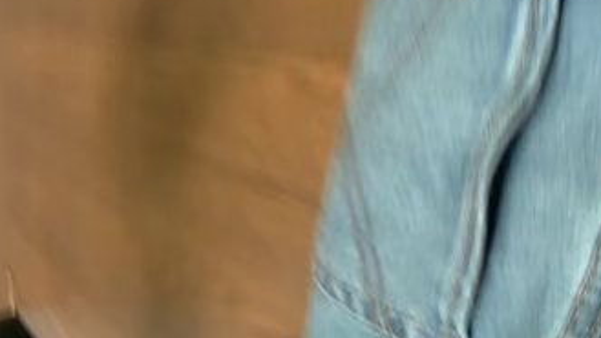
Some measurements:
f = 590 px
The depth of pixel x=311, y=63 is 33.6 centimetres.
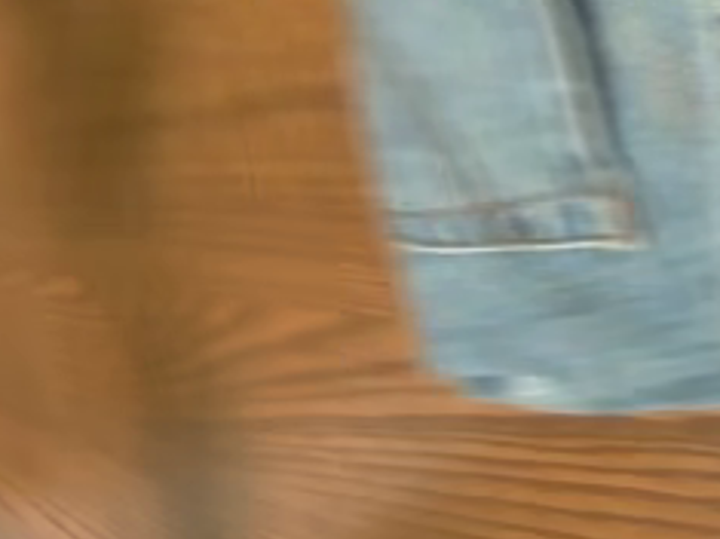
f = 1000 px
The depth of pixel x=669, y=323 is 21.5 centimetres.
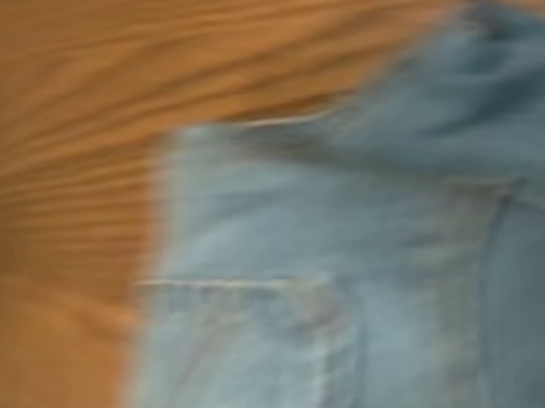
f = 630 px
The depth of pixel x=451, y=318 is 18.6 centimetres.
